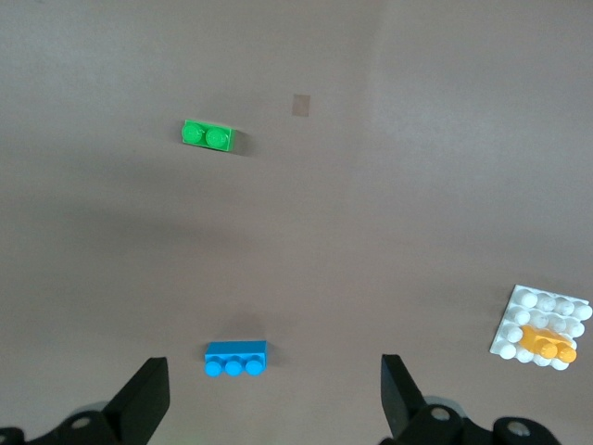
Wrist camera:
> hmm, the green brick located at (x=208, y=135)... left of my hand or right?
left
> hmm, the blue brick located at (x=235, y=358)... left of my hand or right?
left
> What is the projected distance from the fingertips to the green brick located at (x=208, y=135) along the approach direction (centimetres)?
33.0
> How far does the hand need to go straight ahead to be even with the blue brick located at (x=235, y=358) (centimetres)?
39.6
